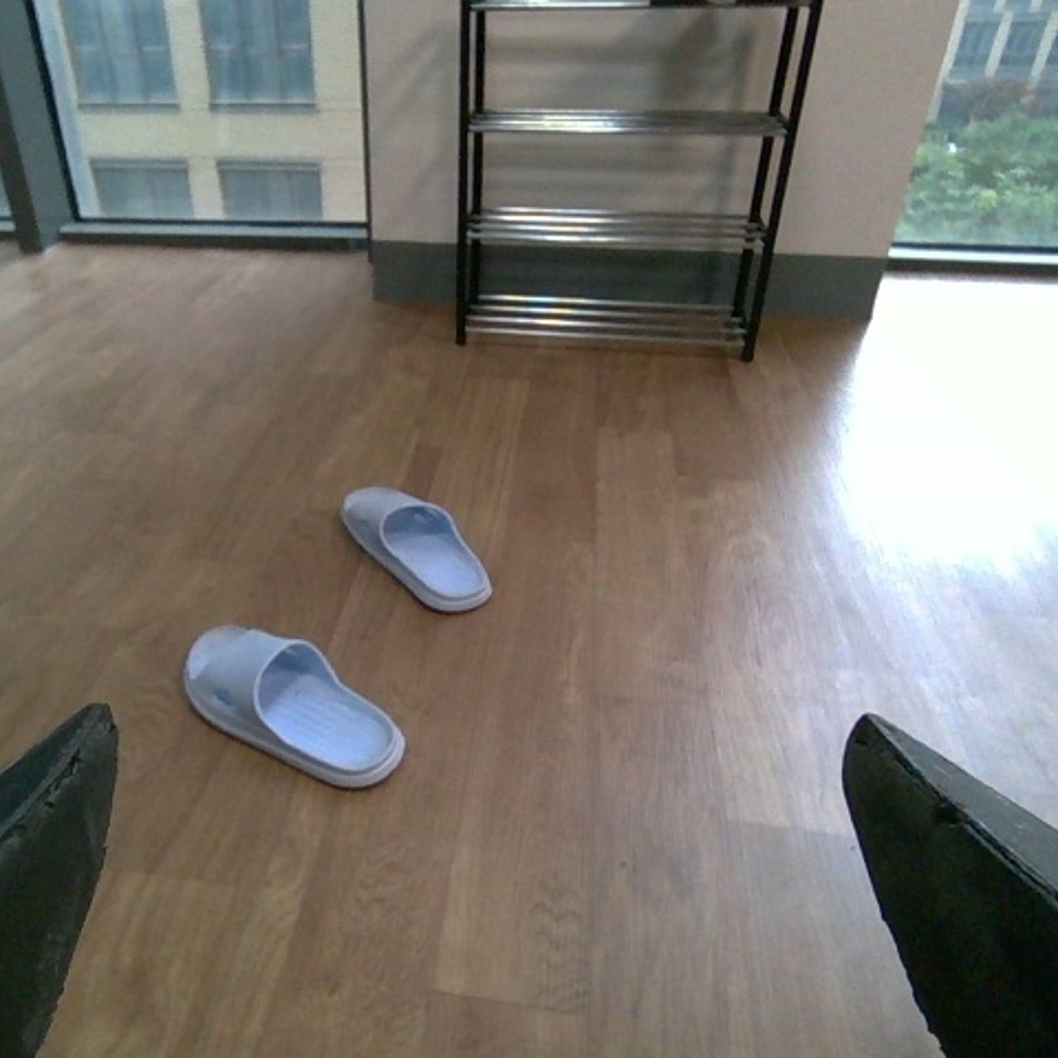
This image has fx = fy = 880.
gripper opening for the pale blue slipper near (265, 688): 10.4 centimetres
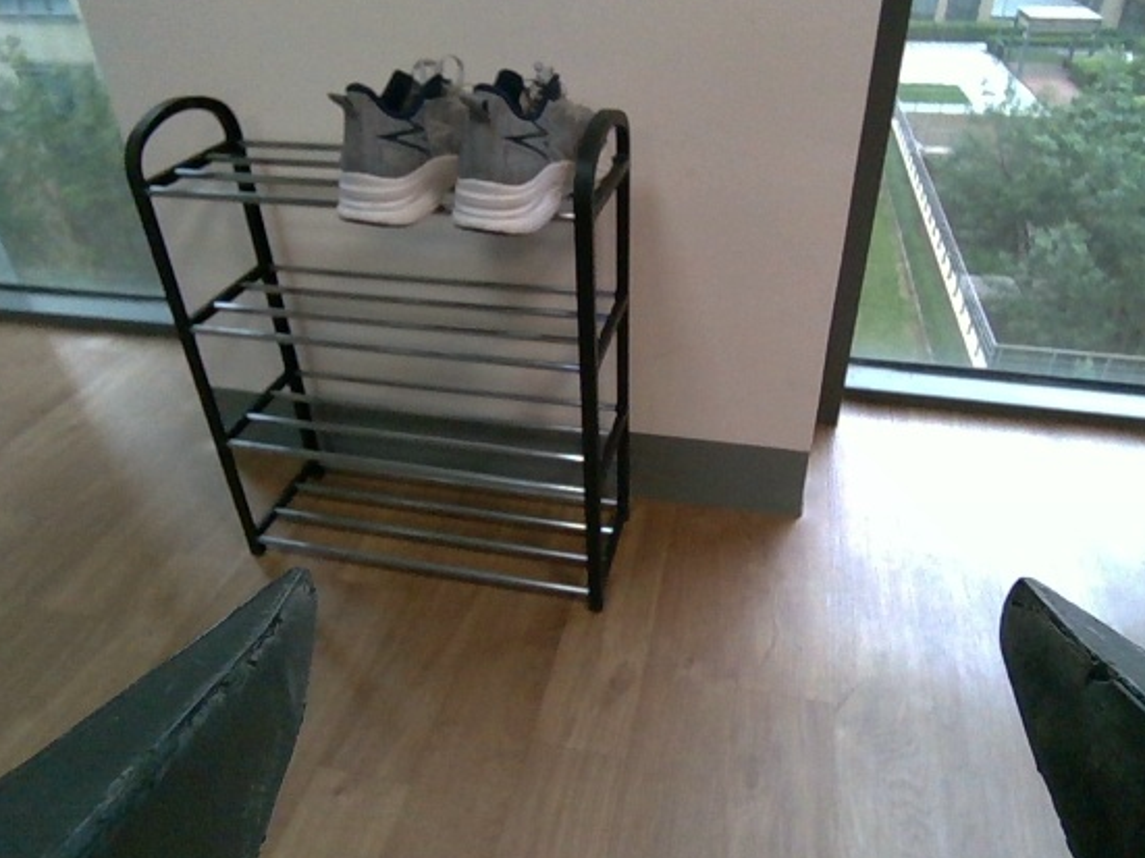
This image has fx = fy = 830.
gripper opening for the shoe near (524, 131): 9.6 centimetres
